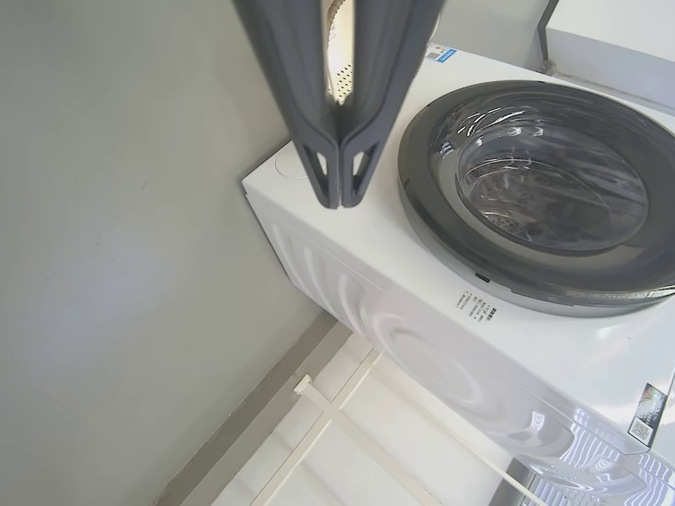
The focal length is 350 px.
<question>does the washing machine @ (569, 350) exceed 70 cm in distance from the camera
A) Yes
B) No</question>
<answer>B</answer>
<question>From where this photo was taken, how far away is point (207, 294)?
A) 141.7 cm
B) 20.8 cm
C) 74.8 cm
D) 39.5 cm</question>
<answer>C</answer>
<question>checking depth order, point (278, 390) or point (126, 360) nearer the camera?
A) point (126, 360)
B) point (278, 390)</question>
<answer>A</answer>
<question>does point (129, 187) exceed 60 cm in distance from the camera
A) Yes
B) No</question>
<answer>B</answer>
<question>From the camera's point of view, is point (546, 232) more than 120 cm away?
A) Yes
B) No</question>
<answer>B</answer>
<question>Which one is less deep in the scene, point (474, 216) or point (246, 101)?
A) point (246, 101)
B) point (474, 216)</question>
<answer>B</answer>
